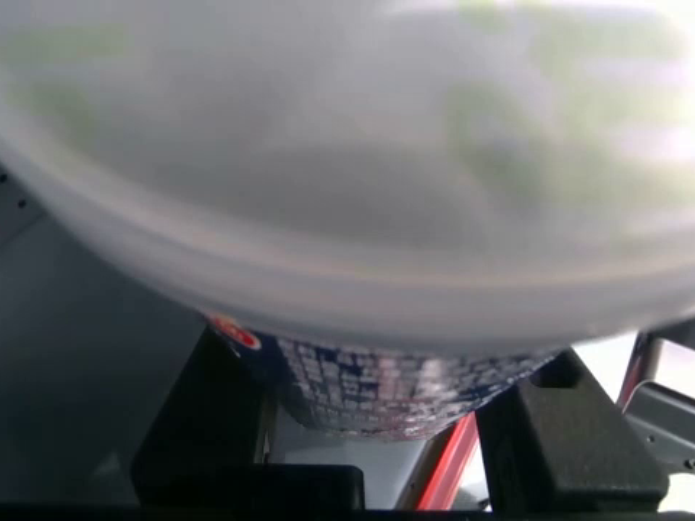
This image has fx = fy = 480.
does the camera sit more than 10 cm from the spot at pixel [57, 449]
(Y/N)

Y.

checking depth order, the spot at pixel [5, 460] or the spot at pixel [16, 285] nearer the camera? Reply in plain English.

The spot at pixel [5, 460] is nearer the lens.

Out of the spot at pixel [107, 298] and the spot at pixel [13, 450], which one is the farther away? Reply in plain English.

I think the spot at pixel [107, 298].

